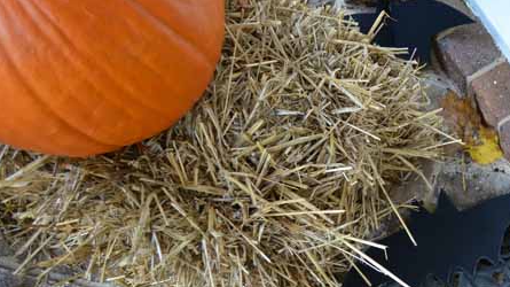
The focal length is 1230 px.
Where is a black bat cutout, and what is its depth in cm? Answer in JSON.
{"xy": [442, 241], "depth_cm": 161.4}
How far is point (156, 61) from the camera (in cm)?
135.9
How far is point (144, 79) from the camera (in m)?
1.365
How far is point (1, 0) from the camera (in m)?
1.296
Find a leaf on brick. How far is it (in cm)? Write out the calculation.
Location: (471, 129)
Edge pixels: (445, 94), (494, 161)
Apparent size = √((494 - 445)² + (161 - 94)²) = 83 px
Actual size ≈ 11.3 cm
Distance from the camera = focal length × actual size / apparent size = 1230 × 11.3 / 83 = 167.5 cm
